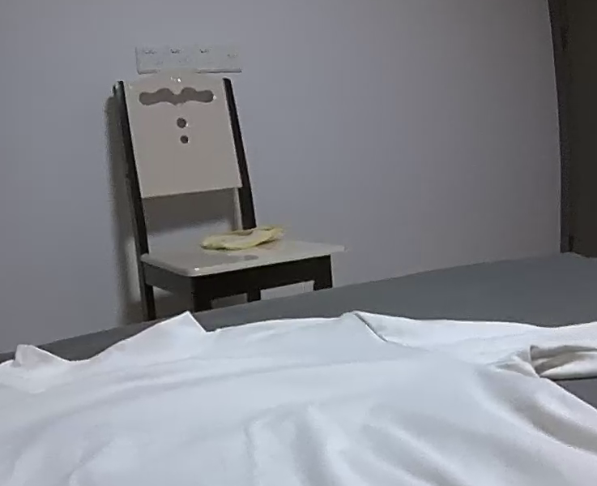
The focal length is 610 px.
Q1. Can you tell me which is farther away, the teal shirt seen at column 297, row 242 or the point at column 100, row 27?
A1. There isn't a teal shirt in this view.

